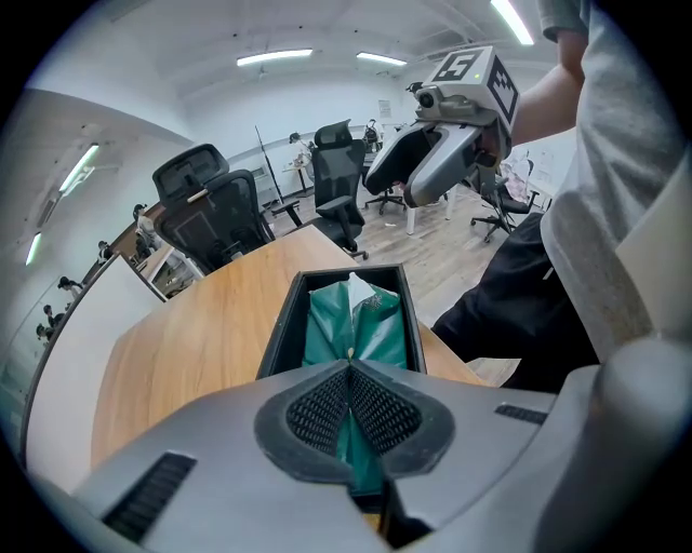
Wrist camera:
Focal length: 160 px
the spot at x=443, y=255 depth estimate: 56.9 inches
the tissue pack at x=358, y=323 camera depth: 5.0 inches
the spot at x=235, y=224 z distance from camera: 28.6 inches
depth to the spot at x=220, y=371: 8.3 inches
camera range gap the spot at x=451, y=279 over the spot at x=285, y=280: 34.7 inches
